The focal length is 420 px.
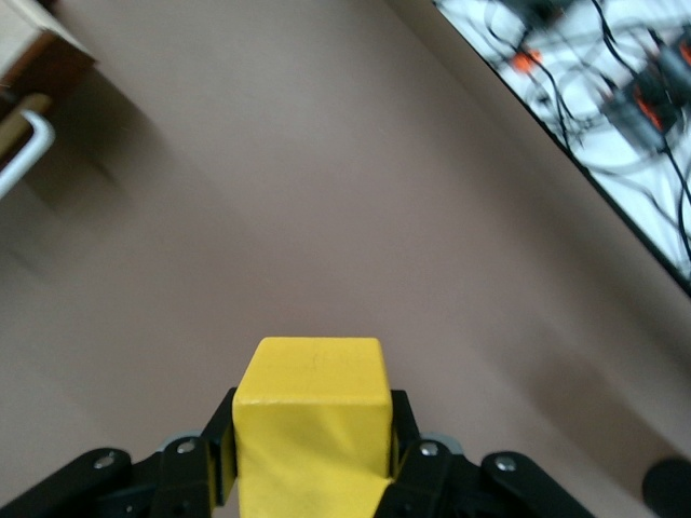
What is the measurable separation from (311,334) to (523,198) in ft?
1.141

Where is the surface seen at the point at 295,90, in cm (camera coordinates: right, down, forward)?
(-7.1, -23.0, 56.0)

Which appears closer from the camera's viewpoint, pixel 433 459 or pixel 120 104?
pixel 433 459

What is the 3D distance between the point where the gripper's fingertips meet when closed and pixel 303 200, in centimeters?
43.4

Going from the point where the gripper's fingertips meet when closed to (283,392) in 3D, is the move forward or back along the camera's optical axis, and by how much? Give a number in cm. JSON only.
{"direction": "back", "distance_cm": 3.7}

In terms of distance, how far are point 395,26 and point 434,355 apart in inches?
17.80

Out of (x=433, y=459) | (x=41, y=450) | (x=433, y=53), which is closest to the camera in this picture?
(x=433, y=459)

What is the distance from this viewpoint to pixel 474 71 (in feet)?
1.837

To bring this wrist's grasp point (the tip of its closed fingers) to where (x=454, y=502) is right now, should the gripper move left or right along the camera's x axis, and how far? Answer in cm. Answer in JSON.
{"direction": "right", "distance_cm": 3.6}

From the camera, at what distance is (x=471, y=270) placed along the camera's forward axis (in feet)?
1.902

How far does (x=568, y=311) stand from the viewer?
0.585 metres

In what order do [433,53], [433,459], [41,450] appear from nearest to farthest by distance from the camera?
[433,459] < [433,53] < [41,450]

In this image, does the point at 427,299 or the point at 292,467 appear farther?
the point at 427,299

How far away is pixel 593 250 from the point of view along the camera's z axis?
0.579 m

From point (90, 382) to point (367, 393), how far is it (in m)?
0.607

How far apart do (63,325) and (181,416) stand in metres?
0.209

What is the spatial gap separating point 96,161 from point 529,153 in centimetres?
59.1

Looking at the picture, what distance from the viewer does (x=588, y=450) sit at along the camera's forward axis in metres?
0.600

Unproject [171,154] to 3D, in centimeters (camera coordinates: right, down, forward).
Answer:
(-24.1, -14.4, 56.5)

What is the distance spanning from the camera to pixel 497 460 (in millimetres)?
109

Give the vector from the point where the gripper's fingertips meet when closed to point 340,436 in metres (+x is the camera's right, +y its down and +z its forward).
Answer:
(0.009, -0.007, -0.040)

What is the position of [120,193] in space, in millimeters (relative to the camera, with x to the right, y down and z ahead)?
(-312, -92, 568)

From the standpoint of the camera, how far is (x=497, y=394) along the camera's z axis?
0.593 meters

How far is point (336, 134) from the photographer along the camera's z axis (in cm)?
56.5

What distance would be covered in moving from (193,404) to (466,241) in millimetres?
448

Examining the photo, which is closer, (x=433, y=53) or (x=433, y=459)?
(x=433, y=459)

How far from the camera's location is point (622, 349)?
1.934 feet
